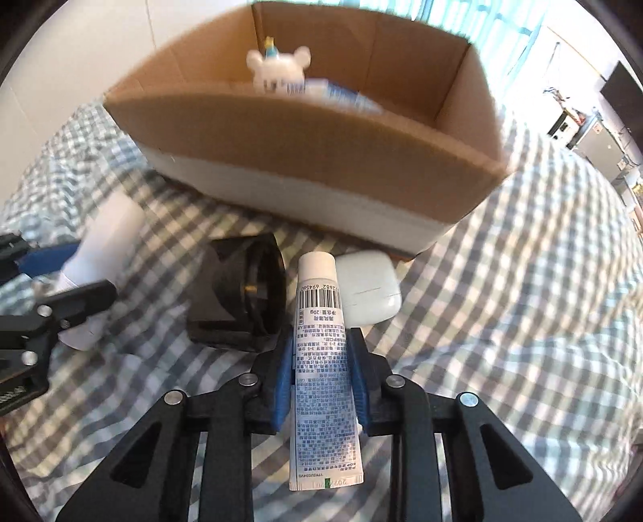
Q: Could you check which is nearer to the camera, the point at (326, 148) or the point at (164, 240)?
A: the point at (326, 148)
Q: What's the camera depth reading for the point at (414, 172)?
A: 8.1 centimetres
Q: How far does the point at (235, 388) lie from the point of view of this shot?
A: 7.2 centimetres
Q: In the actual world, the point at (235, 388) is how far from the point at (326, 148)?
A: 9.1 centimetres
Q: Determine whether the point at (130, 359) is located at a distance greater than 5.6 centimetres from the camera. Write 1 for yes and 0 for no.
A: 1
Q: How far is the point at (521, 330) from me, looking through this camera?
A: 13.0 centimetres
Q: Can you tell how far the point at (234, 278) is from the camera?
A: 12.5 centimetres
